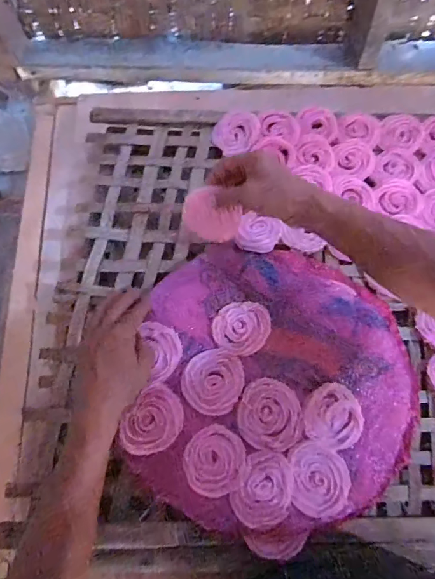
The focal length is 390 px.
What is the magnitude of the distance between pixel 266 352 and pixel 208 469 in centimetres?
15.1

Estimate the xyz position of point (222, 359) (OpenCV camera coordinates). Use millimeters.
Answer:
(7, 86, 481)

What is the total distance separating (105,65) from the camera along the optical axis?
2.577 ft

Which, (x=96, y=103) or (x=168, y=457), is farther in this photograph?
(x=96, y=103)

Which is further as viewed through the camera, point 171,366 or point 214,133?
point 214,133

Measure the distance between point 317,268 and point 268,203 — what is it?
0.152m

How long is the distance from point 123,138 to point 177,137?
0.081 m

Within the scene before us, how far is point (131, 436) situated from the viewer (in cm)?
44.4

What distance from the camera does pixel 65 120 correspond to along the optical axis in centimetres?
66.2

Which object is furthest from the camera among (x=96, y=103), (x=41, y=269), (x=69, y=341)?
(x=96, y=103)

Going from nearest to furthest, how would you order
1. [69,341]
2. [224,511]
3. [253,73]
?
[224,511]
[69,341]
[253,73]

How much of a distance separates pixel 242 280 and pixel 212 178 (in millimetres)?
139

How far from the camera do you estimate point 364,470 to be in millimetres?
449

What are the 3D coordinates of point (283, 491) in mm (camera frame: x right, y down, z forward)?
(73, 224, 432)

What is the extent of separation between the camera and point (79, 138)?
64.7 cm

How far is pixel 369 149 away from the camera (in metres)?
0.602

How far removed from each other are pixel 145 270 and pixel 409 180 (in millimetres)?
414

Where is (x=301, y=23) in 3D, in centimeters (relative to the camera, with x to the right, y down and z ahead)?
(16.8, -53.5, 78.5)

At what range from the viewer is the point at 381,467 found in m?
0.452

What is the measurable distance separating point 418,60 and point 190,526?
93.4 centimetres

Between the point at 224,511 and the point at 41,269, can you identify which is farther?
the point at 41,269

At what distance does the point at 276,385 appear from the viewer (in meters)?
0.477

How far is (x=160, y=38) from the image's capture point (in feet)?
2.572
